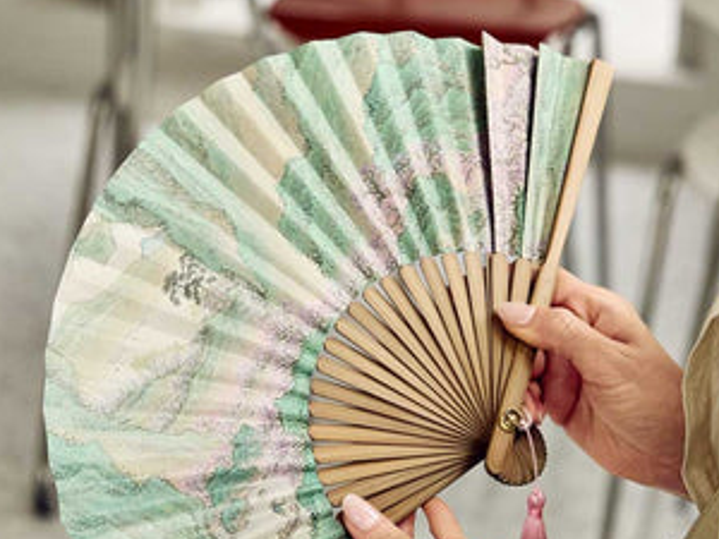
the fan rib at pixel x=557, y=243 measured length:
0.21 meters
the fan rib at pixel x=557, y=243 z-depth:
1.26 meters
